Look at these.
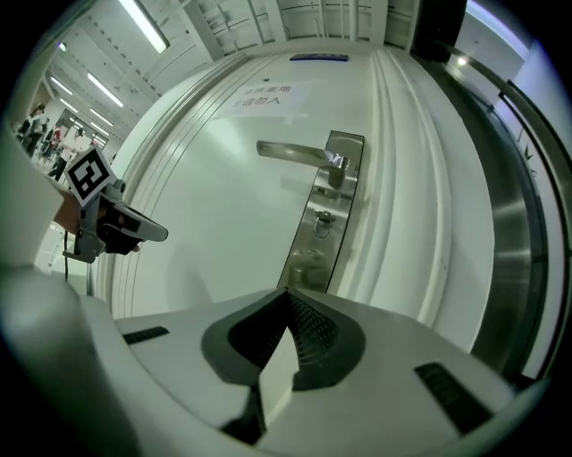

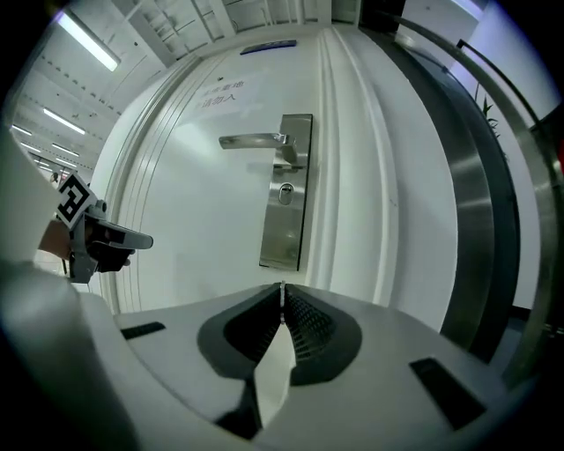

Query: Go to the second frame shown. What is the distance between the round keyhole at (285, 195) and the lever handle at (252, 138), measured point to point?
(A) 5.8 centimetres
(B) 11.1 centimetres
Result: B
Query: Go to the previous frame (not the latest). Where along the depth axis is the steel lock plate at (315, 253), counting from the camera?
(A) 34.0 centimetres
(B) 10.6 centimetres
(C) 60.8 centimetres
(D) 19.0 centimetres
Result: D
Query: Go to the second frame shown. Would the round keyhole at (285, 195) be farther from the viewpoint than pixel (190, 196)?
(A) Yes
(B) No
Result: B
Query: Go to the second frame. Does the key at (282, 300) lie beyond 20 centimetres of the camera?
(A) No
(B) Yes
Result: A
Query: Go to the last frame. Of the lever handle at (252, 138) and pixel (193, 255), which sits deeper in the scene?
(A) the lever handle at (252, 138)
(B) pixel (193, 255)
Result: B
